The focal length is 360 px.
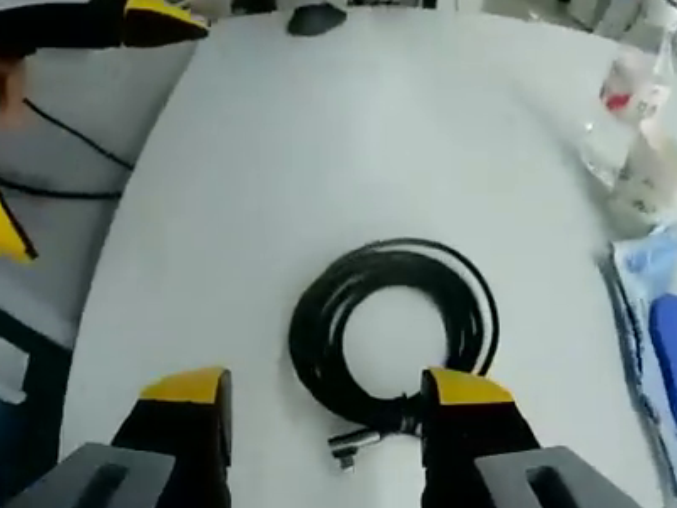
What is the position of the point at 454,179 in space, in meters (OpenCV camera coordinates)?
(0.090, -0.055, 0.259)

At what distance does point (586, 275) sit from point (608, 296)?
0.024 metres

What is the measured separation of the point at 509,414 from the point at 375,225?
0.168 m

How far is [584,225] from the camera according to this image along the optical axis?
234mm

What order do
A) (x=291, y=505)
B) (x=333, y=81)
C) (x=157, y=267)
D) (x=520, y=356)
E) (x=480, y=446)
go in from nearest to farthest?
(x=480, y=446) → (x=291, y=505) → (x=520, y=356) → (x=157, y=267) → (x=333, y=81)

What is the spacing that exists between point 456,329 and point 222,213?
17.2 cm

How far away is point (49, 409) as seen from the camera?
156 millimetres

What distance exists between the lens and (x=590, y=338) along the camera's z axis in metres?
0.183

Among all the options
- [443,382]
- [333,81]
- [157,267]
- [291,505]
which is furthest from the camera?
[333,81]

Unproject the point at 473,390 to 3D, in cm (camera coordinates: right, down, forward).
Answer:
(3.9, 4.0, 9.3)

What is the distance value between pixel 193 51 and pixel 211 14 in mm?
1232

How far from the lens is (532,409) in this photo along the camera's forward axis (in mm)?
163

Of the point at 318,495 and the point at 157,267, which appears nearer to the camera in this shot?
the point at 318,495

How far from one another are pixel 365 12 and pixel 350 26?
7.7 centimetres

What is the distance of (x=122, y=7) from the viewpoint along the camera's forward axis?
4.70 inches

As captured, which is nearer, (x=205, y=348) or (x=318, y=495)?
(x=318, y=495)

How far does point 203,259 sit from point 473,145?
0.233 meters

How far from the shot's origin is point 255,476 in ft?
0.484

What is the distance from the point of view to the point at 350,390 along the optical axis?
161mm

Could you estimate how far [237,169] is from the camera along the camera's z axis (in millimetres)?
267

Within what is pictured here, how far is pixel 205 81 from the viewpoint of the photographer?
1.167 ft

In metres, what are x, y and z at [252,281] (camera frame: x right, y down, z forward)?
(-0.051, 0.017, 0.211)
